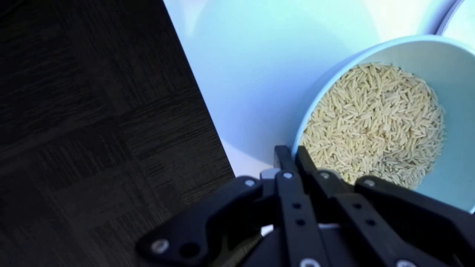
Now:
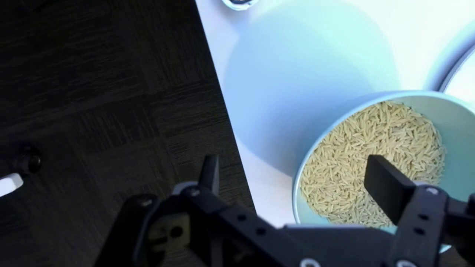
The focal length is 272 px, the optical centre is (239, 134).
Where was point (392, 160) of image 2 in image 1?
[390, 130]
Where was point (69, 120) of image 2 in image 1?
[28, 156]
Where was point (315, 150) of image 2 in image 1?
[305, 131]
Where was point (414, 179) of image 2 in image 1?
[415, 148]
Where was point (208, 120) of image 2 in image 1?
[183, 135]
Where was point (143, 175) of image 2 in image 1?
[119, 204]
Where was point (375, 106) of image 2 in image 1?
[362, 71]
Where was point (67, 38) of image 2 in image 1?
[17, 66]
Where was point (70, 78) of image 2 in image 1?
[25, 109]
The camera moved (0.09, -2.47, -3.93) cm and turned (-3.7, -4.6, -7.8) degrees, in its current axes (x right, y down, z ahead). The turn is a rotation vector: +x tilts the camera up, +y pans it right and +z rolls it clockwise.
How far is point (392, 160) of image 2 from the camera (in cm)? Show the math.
Match in image 1: (390, 130)
Lens distortion: small
With the camera's turn undone = (390, 130) rotated by (3.7, 4.6, 7.8) degrees = (420, 135)
Disparity in x = 420 - 392 = 28 px
Pixels from centre = 420 - 239 = 181 px
Depth = (focal length * move right - pixels from centre * move ahead) / disparity = (272 * 0.09 - 181 * (-3.93)) / 28 = (24.48 - (-711.33)) / 28 = 735.81 / 28 = 26.3 cm
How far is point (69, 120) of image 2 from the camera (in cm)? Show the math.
Match in image 1: (28, 156)
Lens distortion: small
With the camera's turn undone = (28, 156) rotated by (3.7, 4.6, 7.8) degrees = (61, 112)
Disparity in x = 61 - 69 = -8 px, too small to triangulate
Estimated depth: about 88.8 cm
